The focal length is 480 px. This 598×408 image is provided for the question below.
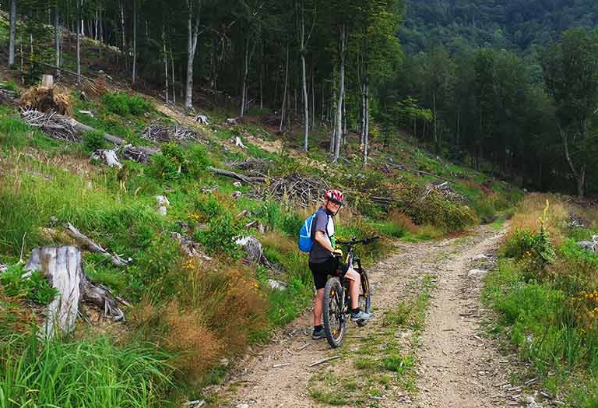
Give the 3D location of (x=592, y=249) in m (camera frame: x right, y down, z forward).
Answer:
(8.08, 1.25, 12.79)

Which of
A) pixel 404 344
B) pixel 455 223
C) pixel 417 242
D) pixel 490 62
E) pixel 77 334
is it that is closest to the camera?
pixel 77 334

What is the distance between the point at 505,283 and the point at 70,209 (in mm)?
8144

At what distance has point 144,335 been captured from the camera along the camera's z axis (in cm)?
532

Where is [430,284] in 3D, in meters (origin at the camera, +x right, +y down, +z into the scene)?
(2.92, 1.78, 10.45)

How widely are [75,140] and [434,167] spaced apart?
35965mm

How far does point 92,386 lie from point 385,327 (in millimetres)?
4576

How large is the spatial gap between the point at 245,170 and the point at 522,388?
13.6 metres

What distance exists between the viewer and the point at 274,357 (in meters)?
6.49

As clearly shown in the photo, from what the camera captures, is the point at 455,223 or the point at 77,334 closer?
the point at 77,334

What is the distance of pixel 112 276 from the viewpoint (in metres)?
6.40

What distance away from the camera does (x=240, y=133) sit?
31669 mm

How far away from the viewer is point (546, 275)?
941 cm

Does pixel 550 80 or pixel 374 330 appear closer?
pixel 374 330

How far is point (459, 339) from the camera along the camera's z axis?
704 cm

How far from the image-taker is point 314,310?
6868mm

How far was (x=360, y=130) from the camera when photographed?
47.3m

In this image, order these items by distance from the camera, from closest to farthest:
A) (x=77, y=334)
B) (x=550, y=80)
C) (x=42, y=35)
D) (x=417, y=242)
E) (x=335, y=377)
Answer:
(x=77, y=334), (x=335, y=377), (x=417, y=242), (x=42, y=35), (x=550, y=80)

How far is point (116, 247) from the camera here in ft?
24.4

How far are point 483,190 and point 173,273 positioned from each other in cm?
3632

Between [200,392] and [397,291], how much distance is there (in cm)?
547

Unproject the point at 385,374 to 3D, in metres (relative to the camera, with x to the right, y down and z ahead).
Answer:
(1.02, 2.01, 5.59)

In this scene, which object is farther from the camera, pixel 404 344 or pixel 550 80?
pixel 550 80
